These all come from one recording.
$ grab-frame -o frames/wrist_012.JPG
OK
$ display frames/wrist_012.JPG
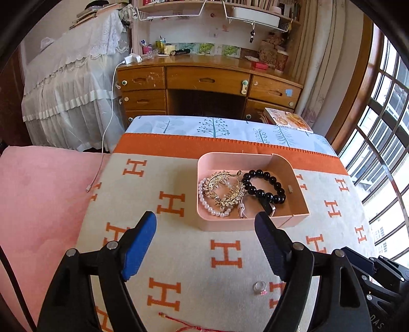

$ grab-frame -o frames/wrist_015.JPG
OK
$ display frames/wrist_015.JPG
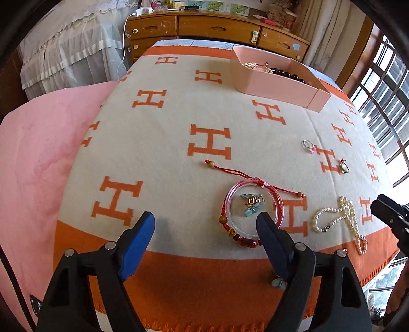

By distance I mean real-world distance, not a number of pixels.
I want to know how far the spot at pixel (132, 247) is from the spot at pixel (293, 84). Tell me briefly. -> Estimated: 28.1 cm.
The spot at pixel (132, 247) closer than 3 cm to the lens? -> No.
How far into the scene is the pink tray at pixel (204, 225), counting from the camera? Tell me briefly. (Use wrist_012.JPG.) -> Around 21.2 cm.
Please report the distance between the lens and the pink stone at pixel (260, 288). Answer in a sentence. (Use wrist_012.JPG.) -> It's roughly 17.2 cm from the lens.
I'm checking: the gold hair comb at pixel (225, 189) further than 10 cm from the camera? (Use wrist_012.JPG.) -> Yes.
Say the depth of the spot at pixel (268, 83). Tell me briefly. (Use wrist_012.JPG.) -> Around 74.7 cm.
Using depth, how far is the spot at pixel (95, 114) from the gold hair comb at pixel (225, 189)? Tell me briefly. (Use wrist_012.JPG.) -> Around 112.0 cm, point to point.
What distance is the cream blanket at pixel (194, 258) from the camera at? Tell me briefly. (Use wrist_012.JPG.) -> 20.3 cm or so.
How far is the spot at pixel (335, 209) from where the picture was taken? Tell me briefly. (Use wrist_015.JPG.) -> 14.1 cm, roughly.
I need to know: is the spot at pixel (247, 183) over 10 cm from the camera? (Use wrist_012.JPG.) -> Yes.
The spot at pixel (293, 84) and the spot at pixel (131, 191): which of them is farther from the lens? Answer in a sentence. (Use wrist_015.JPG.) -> I think the spot at pixel (293, 84).
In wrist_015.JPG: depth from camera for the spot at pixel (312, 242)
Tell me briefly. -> 12.4 cm or so.
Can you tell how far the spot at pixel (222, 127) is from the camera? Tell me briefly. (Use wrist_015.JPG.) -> Roughly 18.0 cm.
